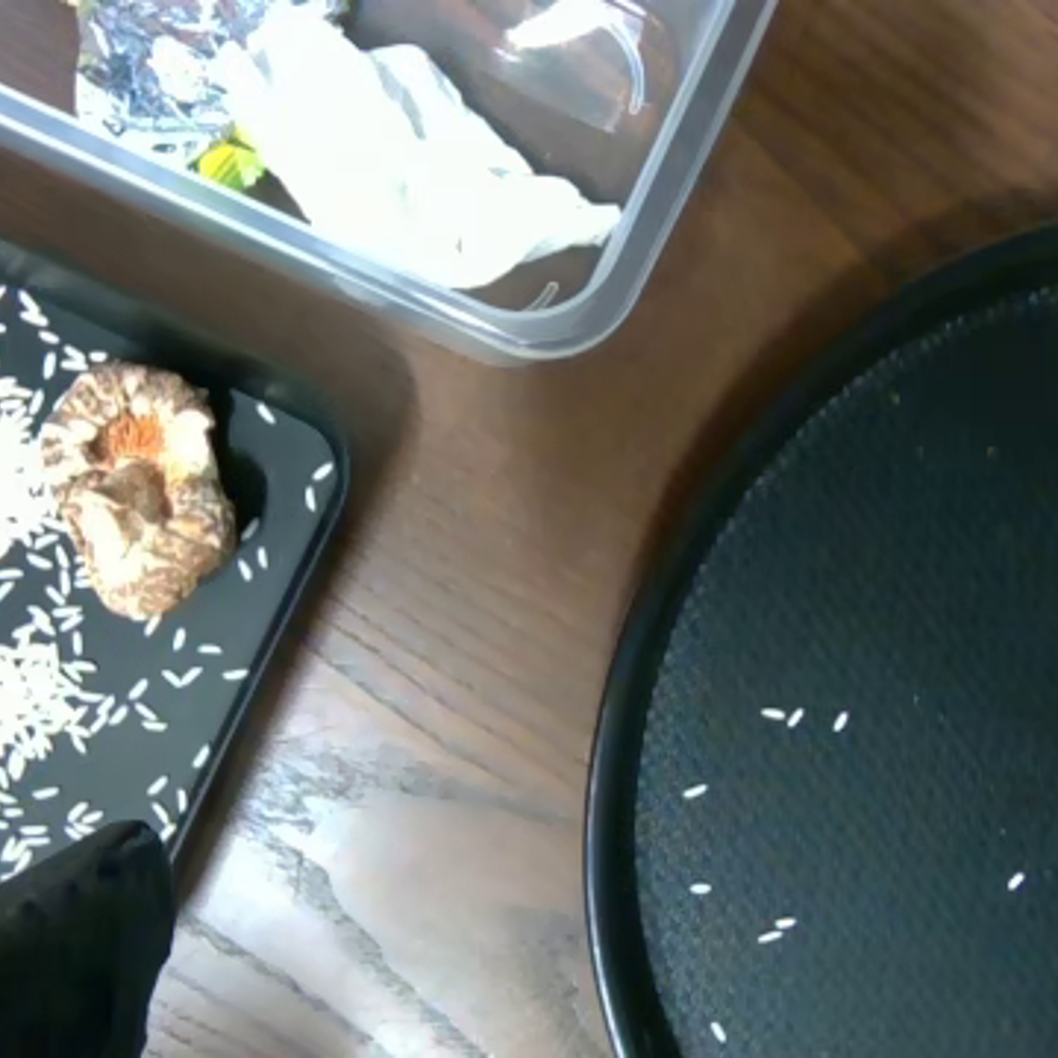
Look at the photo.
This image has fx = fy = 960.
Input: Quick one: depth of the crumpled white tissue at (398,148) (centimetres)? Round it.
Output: 24 centimetres
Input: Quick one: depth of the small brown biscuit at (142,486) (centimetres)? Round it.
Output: 24 centimetres
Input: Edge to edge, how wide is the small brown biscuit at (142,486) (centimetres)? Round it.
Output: 4 centimetres
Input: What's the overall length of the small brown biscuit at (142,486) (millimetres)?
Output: 64 millimetres
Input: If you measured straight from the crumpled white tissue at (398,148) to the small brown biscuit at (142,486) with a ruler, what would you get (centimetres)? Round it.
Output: 11 centimetres
